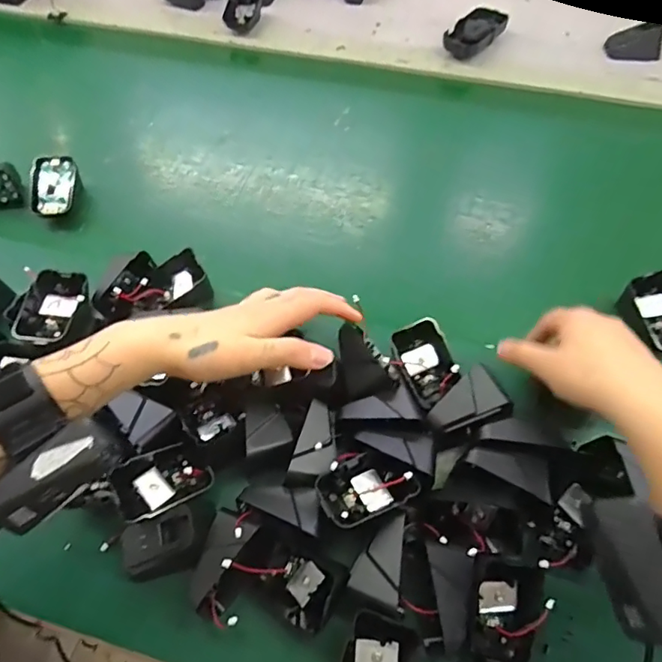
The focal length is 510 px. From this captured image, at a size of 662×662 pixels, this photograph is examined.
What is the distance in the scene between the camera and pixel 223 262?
0.535 meters

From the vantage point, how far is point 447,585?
13.04 inches

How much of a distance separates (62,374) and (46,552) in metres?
0.183

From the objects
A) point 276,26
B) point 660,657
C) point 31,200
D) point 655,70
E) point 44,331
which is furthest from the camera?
point 276,26

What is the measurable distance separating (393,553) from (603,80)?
2.138 feet

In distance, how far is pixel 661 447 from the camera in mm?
288

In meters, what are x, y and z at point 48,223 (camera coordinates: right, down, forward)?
(-0.316, -0.121, 0.572)

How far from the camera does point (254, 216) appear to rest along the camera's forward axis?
1.829ft

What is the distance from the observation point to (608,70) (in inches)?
26.17

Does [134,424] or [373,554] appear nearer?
[373,554]

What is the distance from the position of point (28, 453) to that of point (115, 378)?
62 mm

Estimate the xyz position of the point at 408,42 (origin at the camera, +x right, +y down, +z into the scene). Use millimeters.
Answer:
(110, -408, 718)

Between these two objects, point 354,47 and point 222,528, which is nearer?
point 222,528

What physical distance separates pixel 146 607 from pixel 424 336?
0.979ft

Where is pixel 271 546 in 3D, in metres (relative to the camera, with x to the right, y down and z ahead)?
(-0.044, 0.158, 0.374)

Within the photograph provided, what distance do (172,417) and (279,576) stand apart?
0.146m

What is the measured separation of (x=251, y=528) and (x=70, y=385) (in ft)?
0.492

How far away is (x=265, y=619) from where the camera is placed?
36.1 cm

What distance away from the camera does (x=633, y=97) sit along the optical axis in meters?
0.649

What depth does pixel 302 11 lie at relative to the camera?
0.774 meters

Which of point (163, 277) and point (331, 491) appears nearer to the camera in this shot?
point (331, 491)

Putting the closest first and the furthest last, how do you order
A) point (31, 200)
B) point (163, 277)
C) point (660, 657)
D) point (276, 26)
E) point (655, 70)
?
1. point (660, 657)
2. point (163, 277)
3. point (31, 200)
4. point (655, 70)
5. point (276, 26)

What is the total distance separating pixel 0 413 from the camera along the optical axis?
286 millimetres
